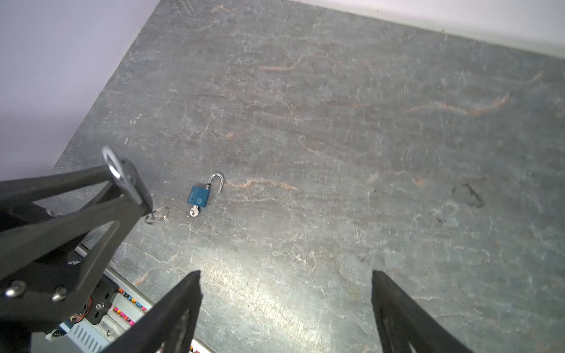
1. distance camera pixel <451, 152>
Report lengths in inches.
The camera is 13.9 in from pixel <451, 152>.
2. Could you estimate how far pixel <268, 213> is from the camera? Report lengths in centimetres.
Around 38.3 cm.
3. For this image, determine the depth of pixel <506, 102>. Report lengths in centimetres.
Estimated at 35.7 cm.
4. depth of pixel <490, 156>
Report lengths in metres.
Somewhere near 0.341 m.
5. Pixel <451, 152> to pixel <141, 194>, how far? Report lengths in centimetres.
About 45.2 cm.
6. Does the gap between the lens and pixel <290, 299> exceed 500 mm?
No
